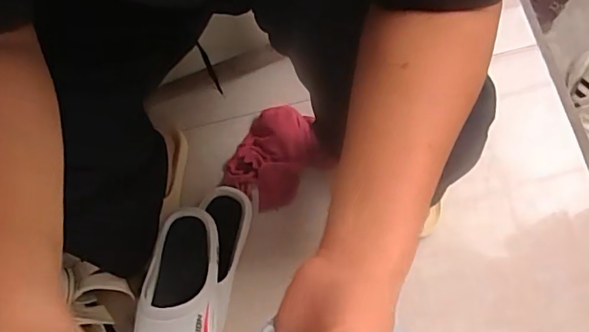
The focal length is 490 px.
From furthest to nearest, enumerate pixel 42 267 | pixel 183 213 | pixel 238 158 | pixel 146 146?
pixel 238 158 > pixel 183 213 > pixel 146 146 > pixel 42 267

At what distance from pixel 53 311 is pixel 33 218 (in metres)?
0.058

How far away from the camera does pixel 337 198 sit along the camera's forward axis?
29.6 cm

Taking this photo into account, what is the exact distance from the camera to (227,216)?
753mm

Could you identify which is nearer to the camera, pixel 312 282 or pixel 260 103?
pixel 312 282

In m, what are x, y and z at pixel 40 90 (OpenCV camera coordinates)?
(-0.168, -0.050, 0.319)

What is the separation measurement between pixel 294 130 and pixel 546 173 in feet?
1.394

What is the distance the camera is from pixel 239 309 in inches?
30.86

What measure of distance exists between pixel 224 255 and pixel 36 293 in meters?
0.492

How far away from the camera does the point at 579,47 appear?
3.389ft

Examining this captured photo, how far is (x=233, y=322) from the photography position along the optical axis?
30.58 inches

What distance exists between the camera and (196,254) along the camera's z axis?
0.684m

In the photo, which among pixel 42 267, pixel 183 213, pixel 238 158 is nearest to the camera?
pixel 42 267

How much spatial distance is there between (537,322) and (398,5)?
643mm

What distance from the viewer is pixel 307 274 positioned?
0.897 feet

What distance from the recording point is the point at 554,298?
795 millimetres

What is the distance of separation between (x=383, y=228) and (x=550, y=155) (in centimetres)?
68.4

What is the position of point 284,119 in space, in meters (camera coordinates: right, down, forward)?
(-0.017, -0.075, 0.794)

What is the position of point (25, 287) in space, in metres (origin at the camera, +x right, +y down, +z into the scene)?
(-0.130, 0.059, 0.235)

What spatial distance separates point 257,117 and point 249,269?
0.252 meters

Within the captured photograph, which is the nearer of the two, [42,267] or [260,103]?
[42,267]

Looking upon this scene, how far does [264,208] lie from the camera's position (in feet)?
2.660

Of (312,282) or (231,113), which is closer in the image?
(312,282)
